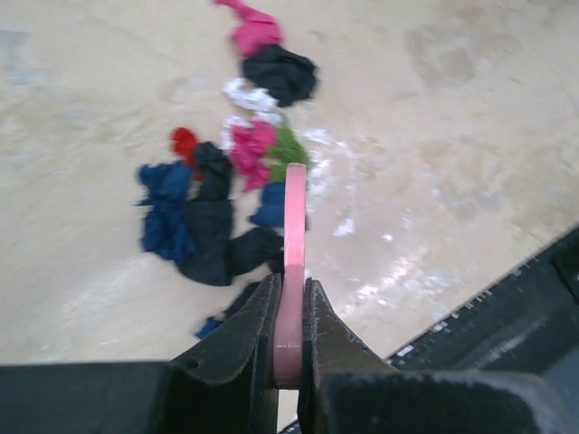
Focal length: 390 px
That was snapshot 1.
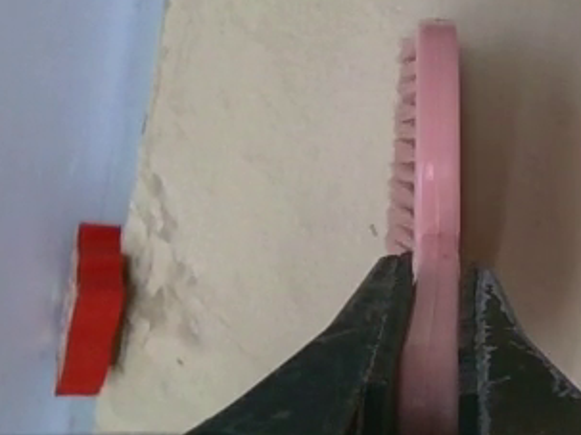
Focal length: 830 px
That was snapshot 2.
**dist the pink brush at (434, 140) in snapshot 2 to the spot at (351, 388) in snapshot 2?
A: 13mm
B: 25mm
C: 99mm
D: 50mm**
C: 99mm

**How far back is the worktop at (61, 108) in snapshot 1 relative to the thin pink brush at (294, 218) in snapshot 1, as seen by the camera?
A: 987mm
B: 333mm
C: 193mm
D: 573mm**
C: 193mm

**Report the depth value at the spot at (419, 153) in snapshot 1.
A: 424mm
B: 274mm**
A: 424mm

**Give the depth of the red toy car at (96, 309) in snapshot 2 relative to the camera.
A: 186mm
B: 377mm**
B: 377mm

